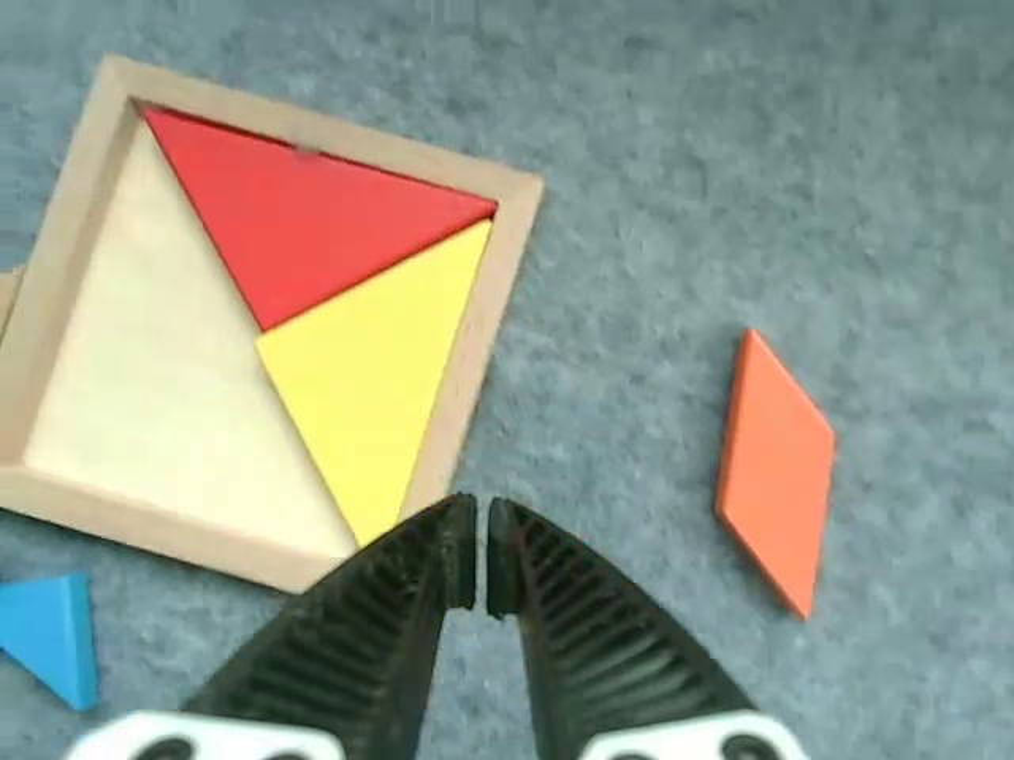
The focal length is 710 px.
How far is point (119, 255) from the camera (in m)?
0.191
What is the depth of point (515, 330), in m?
0.191
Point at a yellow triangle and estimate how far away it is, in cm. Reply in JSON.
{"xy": [357, 363], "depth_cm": 18.0}
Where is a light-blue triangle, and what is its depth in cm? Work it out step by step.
Location: (43, 613)
Edge pixels: (40, 580), (51, 689)
Size in the image = √((51 - 40)² + (689 - 580)²) = 110 px
Actual size ≈ 2.7 cm
Depth = focal length · actual size / size in the image = 710 · 2.7 / 110 = 17.4 cm
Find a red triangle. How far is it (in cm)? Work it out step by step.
Location: (304, 225)
Edge pixels: (273, 327), (320, 156)
Size in the image = √((320 - 273)² + (327 - 156)²) = 177 px
Actual size ≈ 4.6 cm
Depth = focal length · actual size / size in the image = 710 · 4.6 / 177 = 18.5 cm
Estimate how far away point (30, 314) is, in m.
0.184
